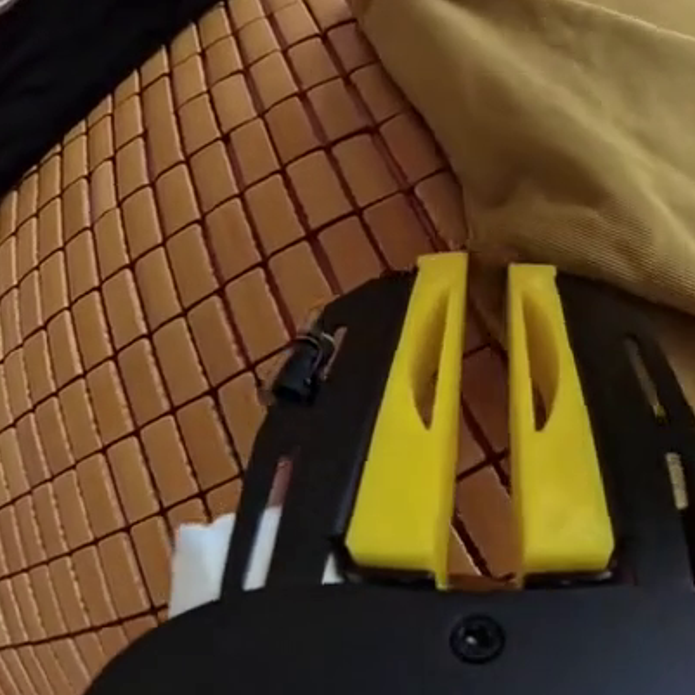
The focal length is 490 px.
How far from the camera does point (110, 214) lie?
0.271 metres

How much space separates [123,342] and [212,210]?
0.266ft

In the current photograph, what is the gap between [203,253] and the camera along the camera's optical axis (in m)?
0.241

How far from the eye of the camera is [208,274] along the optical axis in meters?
0.238

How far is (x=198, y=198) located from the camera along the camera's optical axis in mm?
251

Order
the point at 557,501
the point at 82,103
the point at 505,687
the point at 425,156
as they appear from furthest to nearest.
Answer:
the point at 82,103, the point at 425,156, the point at 557,501, the point at 505,687

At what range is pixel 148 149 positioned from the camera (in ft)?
0.893

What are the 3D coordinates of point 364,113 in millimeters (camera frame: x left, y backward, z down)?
(-4, -228, -115)

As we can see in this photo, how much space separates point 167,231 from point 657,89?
0.256 meters

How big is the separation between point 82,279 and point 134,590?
164 millimetres

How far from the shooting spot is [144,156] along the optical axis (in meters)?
0.273

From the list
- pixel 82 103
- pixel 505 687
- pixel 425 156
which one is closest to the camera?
pixel 505 687

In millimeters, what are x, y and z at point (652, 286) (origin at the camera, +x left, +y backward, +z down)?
(-110, -153, -20)

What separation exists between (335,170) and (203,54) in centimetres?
14.7

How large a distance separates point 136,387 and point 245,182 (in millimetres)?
115

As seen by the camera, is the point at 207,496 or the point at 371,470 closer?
the point at 371,470

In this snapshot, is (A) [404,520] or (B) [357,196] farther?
(B) [357,196]

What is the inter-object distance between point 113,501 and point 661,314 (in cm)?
26.6

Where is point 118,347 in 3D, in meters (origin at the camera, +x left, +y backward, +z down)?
(0.120, -0.250, 0.003)

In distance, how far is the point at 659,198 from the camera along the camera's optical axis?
156 mm

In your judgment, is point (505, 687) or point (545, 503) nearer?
point (505, 687)

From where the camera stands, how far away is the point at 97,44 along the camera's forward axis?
28.5cm

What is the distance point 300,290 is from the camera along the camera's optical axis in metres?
0.220
